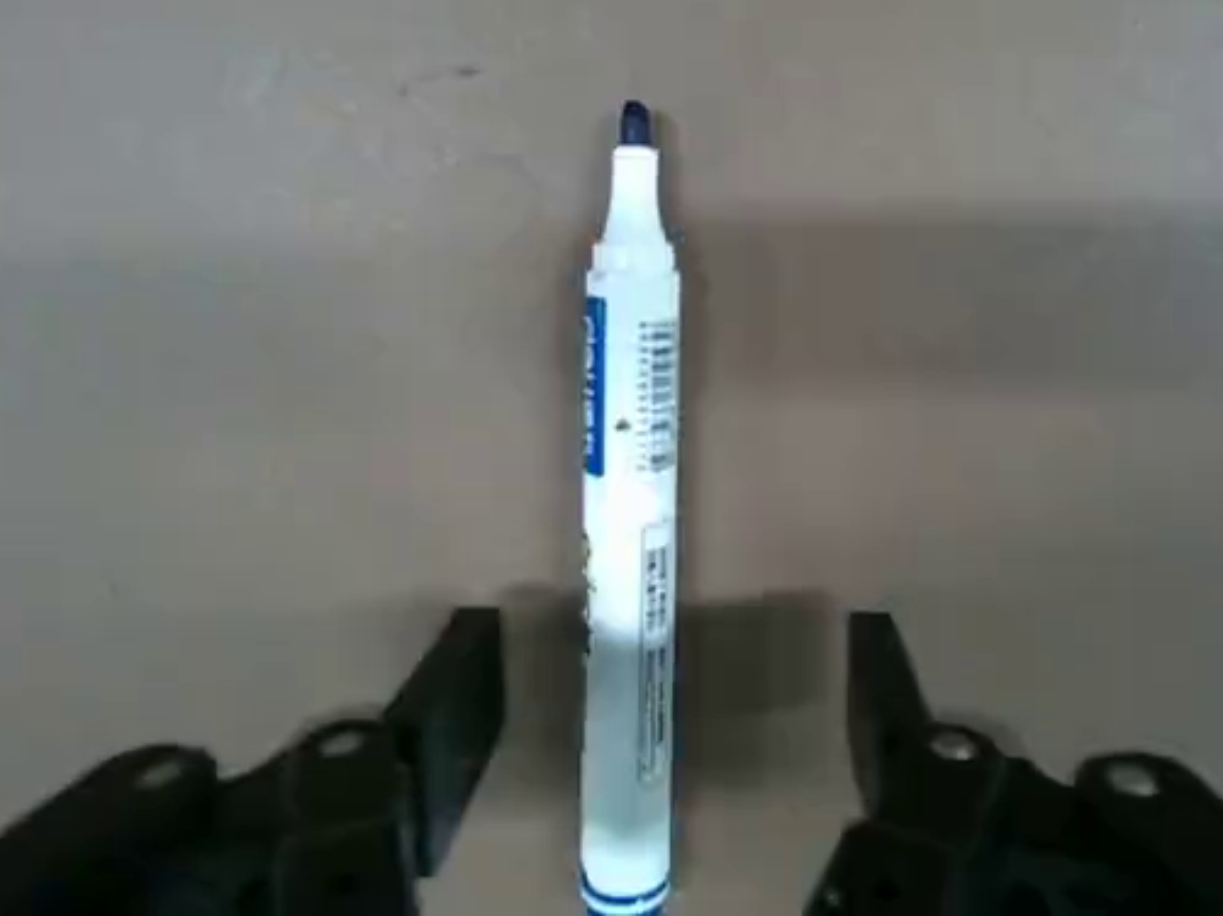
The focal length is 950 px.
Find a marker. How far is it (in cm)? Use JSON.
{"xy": [634, 281], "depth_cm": 13.5}
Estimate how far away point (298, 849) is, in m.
0.081
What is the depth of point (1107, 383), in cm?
15.9
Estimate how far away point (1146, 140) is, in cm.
15.4
